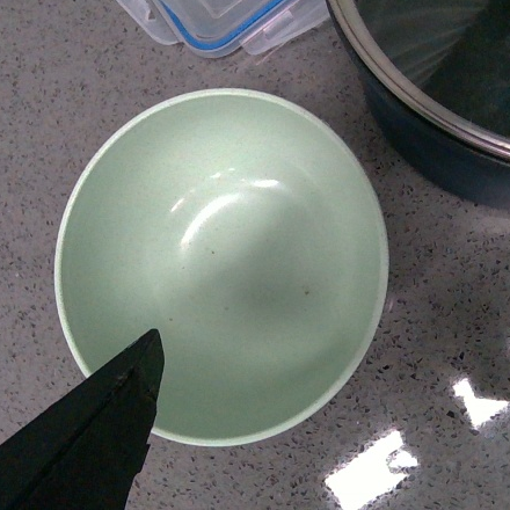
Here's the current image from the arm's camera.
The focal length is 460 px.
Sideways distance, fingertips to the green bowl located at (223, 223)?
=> left: 1.9 inches
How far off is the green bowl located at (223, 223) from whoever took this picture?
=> around 9.1 inches
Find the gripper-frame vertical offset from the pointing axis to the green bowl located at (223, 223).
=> down: 1.6 inches
